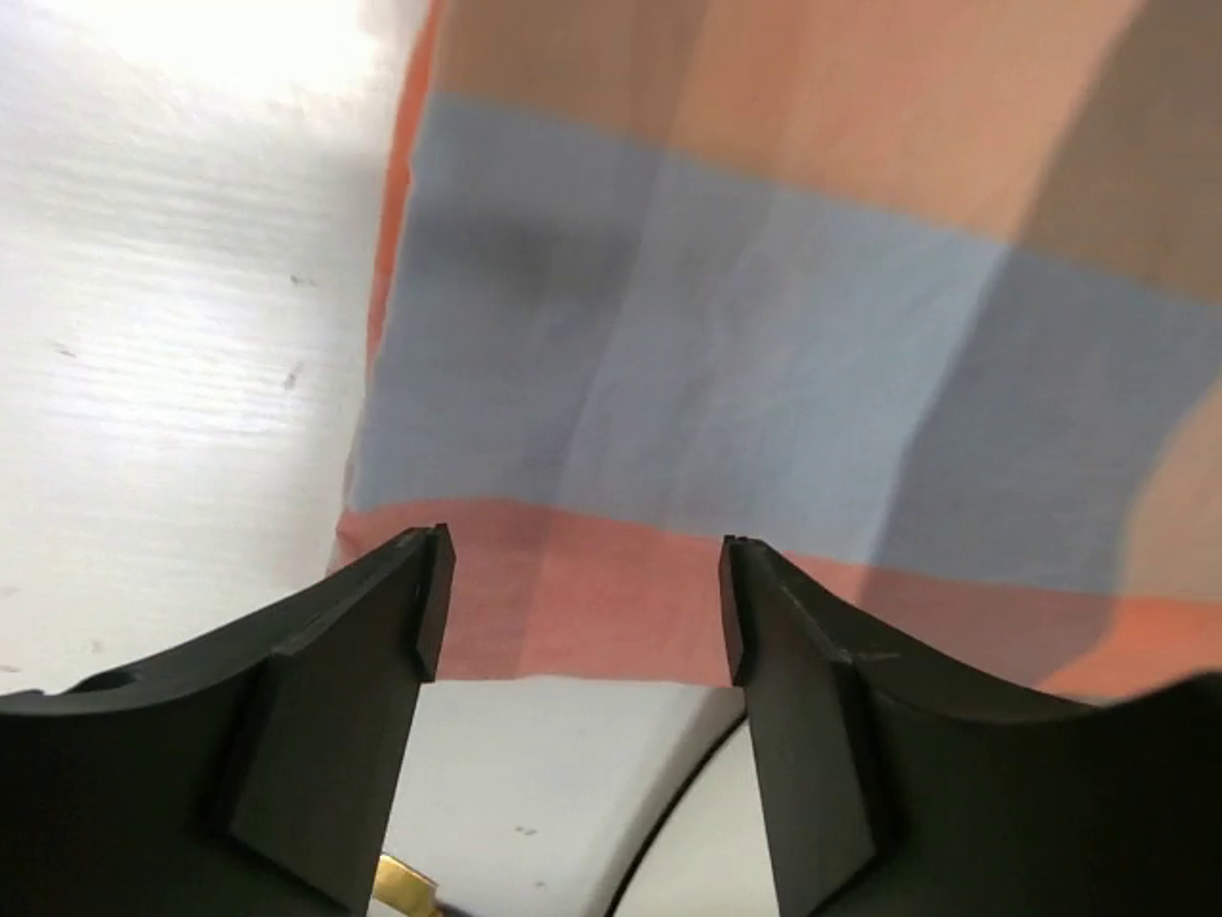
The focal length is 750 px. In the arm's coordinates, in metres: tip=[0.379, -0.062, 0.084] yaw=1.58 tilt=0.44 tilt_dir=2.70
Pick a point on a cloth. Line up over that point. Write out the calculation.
Cloth: at (842, 281)
Going straight down, the gripper lands at: (546, 429)
Error right in the image ≈ 0.077 m
Error up in the image ≈ 0.037 m
Image right, in the arm's axes = (cos(yaw), sin(yaw)) = (cos(1.58), sin(1.58)) = (-0.009, 1.000)
Image up, in the arm's axes = (-sin(yaw), cos(yaw)) = (-1.000, -0.009)
Move = error right · image right + error up · image up = 0.077 · (-0.009, 1.000) + 0.037 · (-1.000, -0.009) = (-0.038, 0.077) m
New position = tip + move = (0.379, -0.062) + (-0.038, 0.077) = (0.341, 0.015) m
Length of the move = √((-0.038)² + 0.077²) = 0.086 m
Lined up already (within 0.02 m)? 0.086 ≥ 0.02, so no
